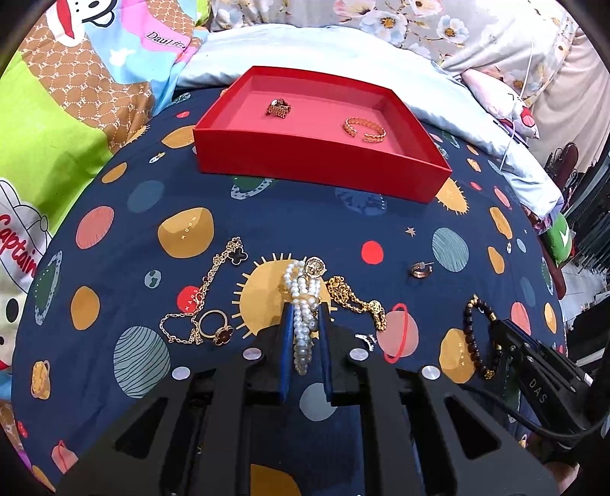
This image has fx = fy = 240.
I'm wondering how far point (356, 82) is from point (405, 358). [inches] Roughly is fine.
16 in.
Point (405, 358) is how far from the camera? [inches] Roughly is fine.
6 in.
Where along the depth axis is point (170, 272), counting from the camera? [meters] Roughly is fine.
0.15 m.
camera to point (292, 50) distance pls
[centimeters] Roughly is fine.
44 cm.
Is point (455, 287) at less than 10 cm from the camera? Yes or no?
No.
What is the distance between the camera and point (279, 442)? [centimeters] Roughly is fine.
10 cm.
